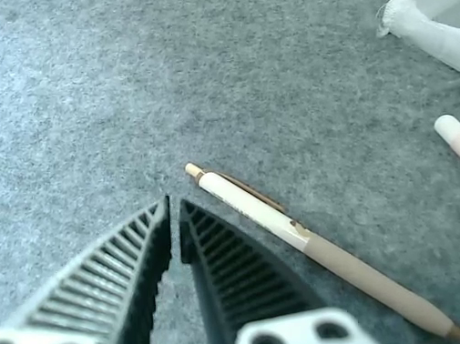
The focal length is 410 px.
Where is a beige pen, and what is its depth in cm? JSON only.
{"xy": [312, 247], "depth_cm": 17.1}
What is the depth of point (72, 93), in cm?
26.2
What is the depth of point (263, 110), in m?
0.227
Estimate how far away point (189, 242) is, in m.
0.115
